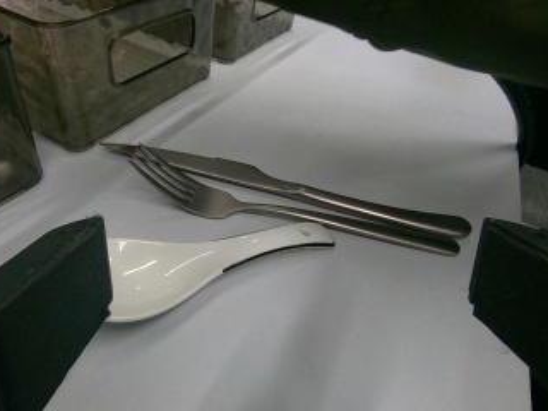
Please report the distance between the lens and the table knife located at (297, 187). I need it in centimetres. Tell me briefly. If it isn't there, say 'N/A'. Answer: Its depth is about 22.7 cm.
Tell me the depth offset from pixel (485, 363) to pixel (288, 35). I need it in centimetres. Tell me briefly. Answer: About 25.7 cm further away.
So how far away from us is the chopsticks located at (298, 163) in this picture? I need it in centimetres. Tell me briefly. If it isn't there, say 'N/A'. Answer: N/A
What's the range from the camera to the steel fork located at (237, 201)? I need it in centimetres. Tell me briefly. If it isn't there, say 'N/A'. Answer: 21.3 cm or so.
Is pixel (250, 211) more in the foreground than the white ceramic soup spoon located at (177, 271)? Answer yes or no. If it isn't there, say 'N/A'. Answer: No.
